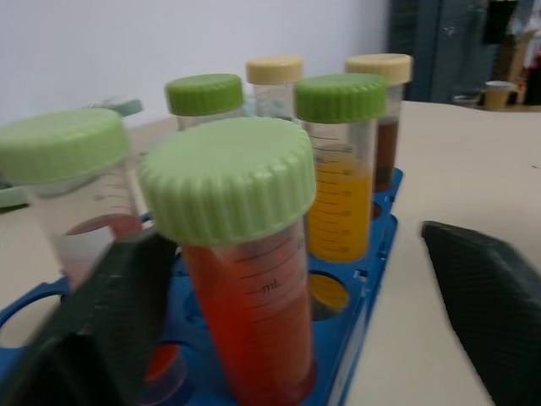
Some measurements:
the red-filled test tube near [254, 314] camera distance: 8 cm
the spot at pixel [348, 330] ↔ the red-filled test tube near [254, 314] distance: 5 cm
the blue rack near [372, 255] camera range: 15 cm
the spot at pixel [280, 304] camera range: 8 cm
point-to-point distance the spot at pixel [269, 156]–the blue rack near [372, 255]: 10 cm
